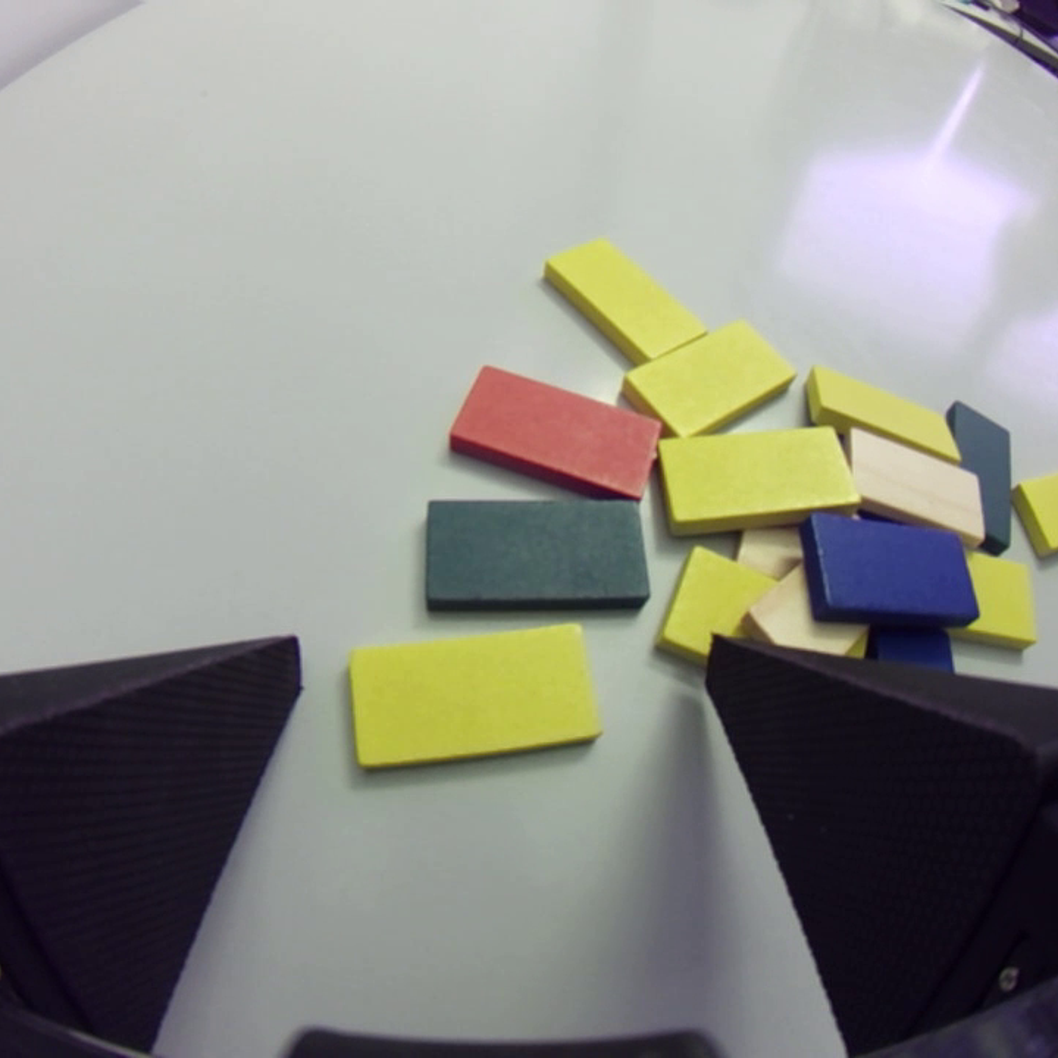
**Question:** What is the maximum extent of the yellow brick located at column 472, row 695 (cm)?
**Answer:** The longest side of the yellow brick located at column 472, row 695 is approximately 4.1 cm.

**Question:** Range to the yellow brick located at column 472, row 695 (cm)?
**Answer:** From the lens, the yellow brick located at column 472, row 695 is about 11.0 cm away.

